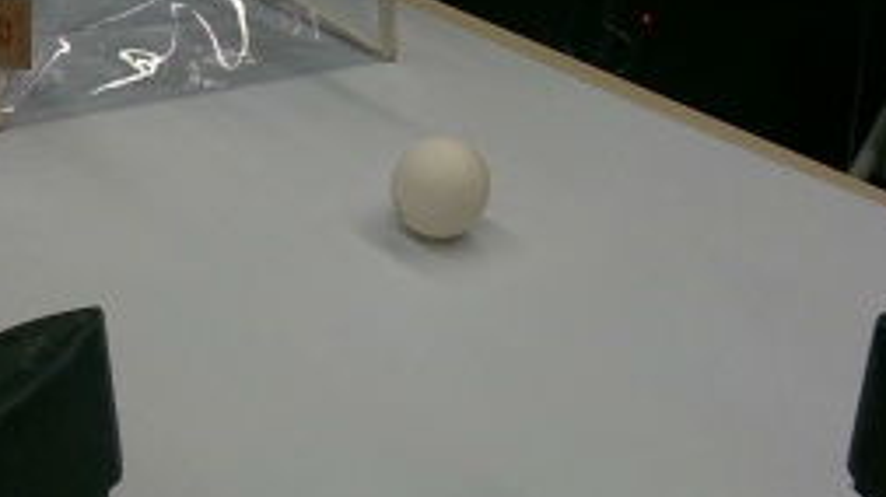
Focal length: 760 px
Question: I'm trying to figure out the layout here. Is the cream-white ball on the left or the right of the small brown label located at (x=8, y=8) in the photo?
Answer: right

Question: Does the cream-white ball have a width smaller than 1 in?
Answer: nope

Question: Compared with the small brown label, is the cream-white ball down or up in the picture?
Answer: down

